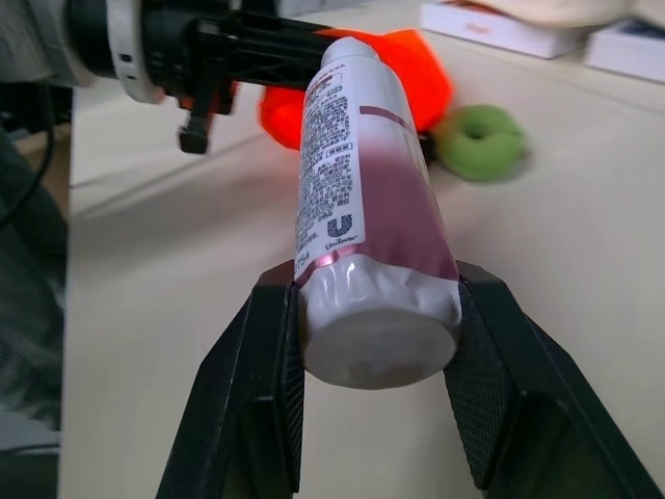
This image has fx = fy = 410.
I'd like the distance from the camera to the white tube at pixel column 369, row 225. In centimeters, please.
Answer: Estimated at 7.7 centimeters.
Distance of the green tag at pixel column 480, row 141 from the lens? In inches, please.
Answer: Close to 9.5 inches.
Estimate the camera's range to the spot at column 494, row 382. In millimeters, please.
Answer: Close to 62 millimeters.
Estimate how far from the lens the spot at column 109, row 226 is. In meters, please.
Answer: It's roughly 0.249 meters from the lens.
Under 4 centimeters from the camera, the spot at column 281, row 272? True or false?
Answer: False.
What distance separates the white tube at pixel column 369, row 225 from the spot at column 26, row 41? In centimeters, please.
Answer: I get 18.3 centimeters.
